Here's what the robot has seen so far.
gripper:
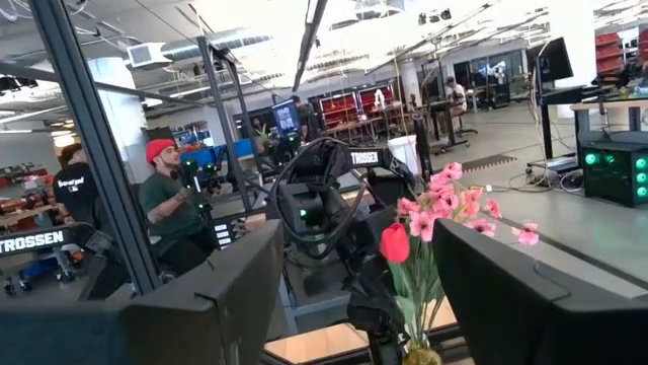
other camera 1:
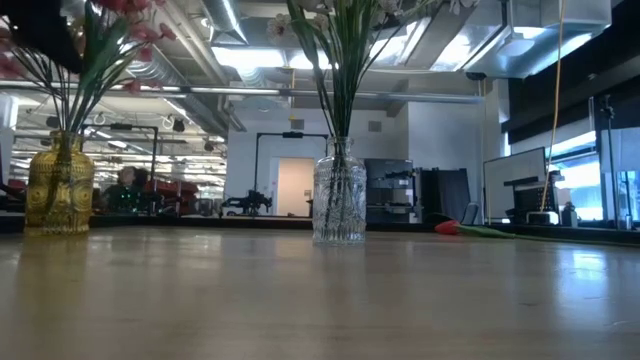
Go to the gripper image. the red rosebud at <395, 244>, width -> 3.7 cm
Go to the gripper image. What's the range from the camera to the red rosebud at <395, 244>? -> 43.0 cm
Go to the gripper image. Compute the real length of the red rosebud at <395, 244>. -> 5.6 cm
